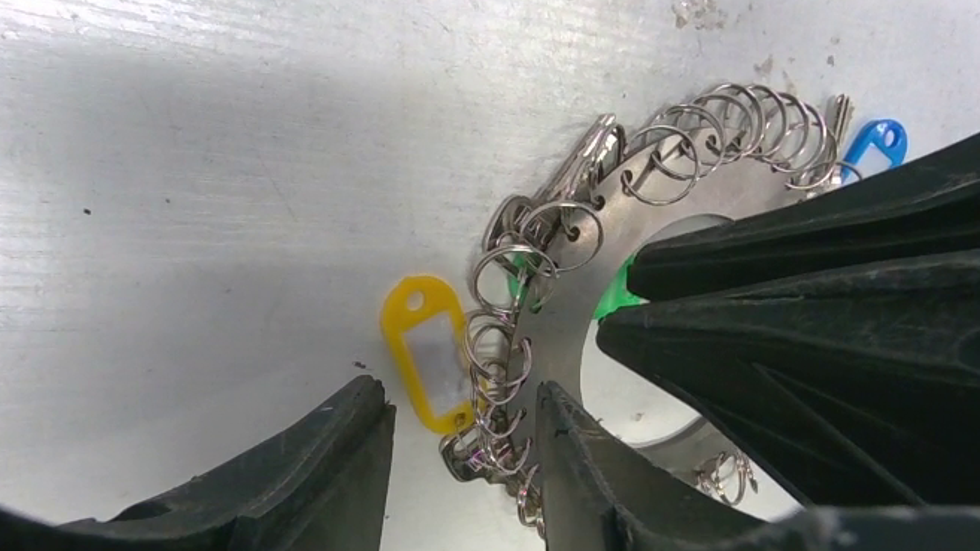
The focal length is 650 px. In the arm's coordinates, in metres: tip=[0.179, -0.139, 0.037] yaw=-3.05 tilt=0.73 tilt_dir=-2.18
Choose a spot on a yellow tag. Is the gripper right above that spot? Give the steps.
Yellow tag: pixel (421, 297)
Spot straight below the gripper: (406, 346)
Offset right in the image ≈ 0.005 m
Offset up in the image ≈ 0.013 m
Image right, in the arm's axes = (cos(yaw), sin(yaw)) = (cos(-3.05), sin(-3.05)) = (-0.996, -0.091)
Image up, in the arm's axes = (-sin(yaw), cos(yaw)) = (0.091, -0.996)
Move = offset right · image right + offset up · image up = 0.005 · (-0.996, -0.091) + 0.013 · (0.091, -0.996) = (-0.004, -0.013) m
Goal = tip + move = (0.179, -0.139) + (-0.004, -0.013) = (0.175, -0.152) m
Length of the move = √((-0.004)² + (-0.013)²) = 0.014 m
Lined up (within 0.02 m)? 0.014 < 0.02, so yes
